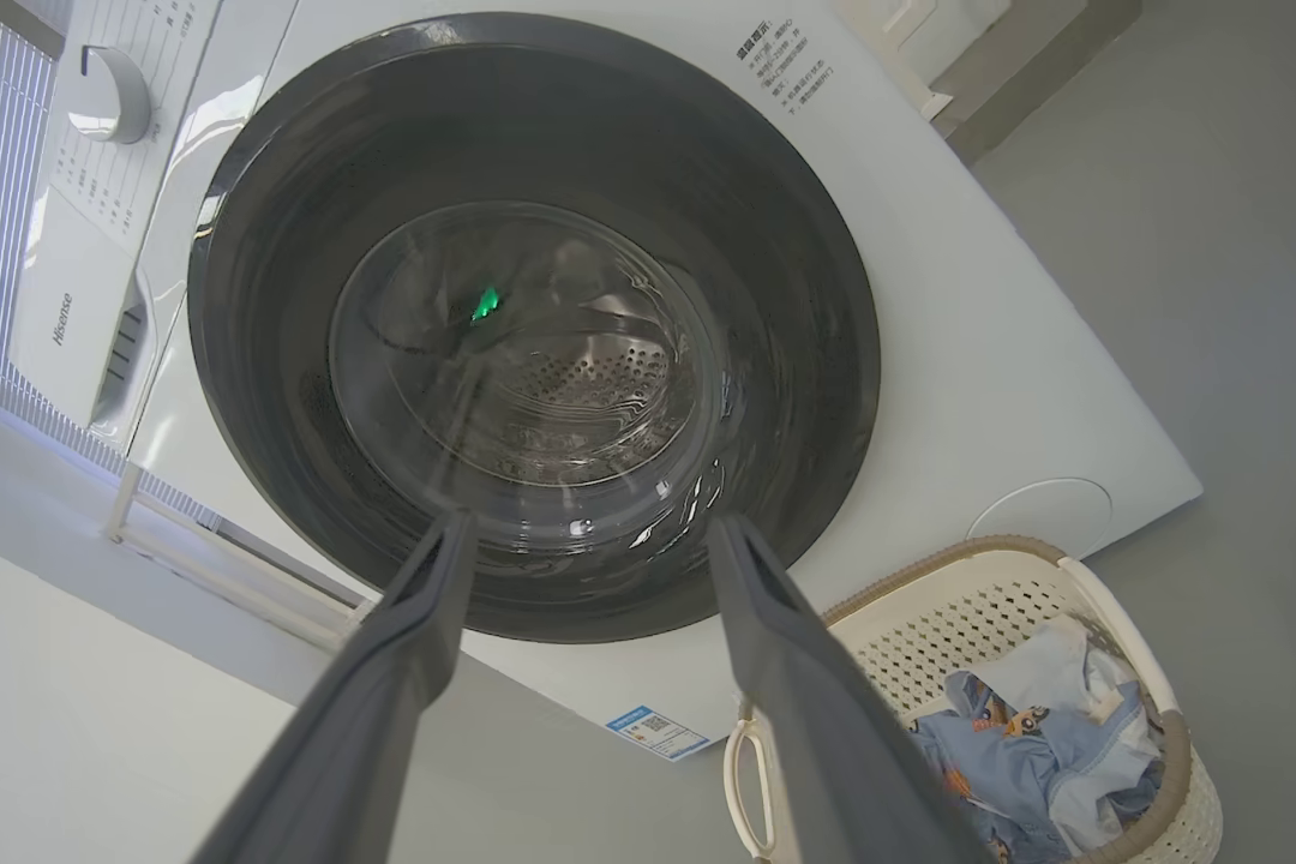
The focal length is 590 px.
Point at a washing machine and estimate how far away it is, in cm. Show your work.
Location: (562, 265)
Opposite edges: (31, 379), (1125, 379)
Apparent size = 1125 - 31 = 1094 px
True size ≈ 79.3 cm
Distance = focal length * true size / apparent size = 590 * 79.3 / 1094 = 42.8 cm
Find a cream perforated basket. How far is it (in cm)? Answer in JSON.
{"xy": [941, 616], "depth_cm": 45.5}
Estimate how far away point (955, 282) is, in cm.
34.0
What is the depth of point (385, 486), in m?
0.491
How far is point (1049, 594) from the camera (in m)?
0.407
